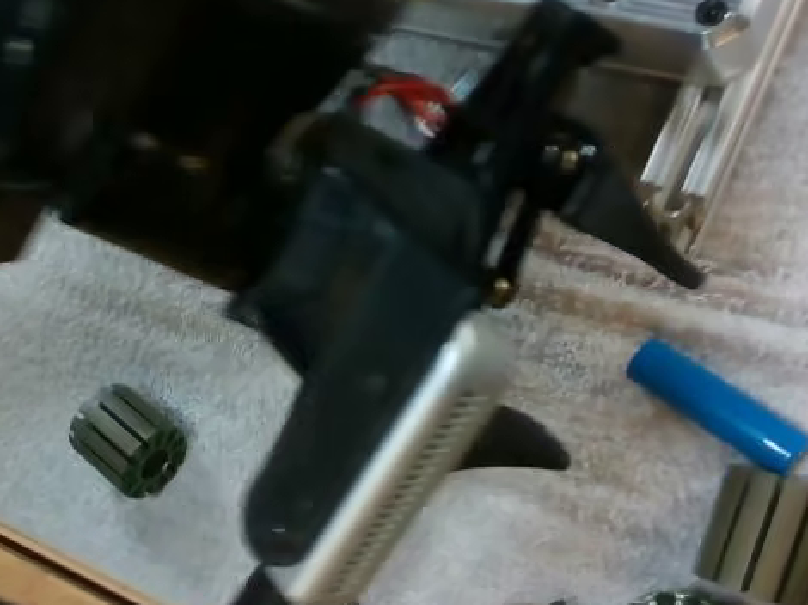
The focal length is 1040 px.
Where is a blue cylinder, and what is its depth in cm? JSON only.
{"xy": [667, 373], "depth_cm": 38.2}
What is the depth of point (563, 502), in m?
0.41
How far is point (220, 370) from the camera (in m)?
0.50
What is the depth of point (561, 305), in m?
0.42
